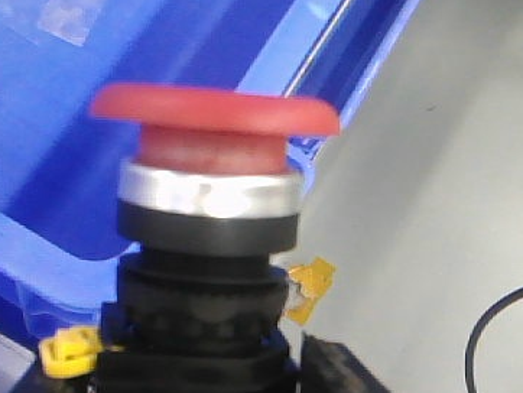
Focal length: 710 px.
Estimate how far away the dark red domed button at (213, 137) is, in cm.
10.1
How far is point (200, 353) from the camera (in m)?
0.111
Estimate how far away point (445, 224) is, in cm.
136.5
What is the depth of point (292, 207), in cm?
11.1
